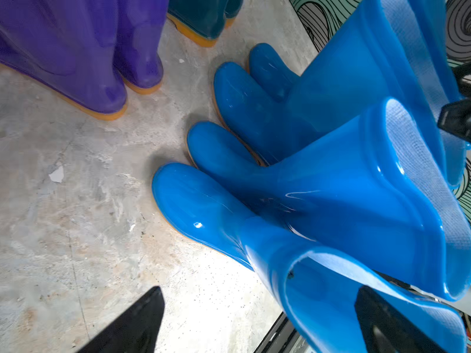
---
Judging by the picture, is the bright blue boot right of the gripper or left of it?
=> right
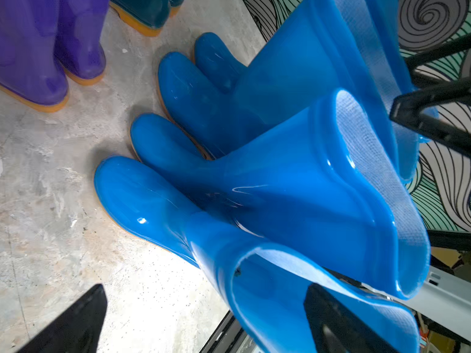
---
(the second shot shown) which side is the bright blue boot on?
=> right
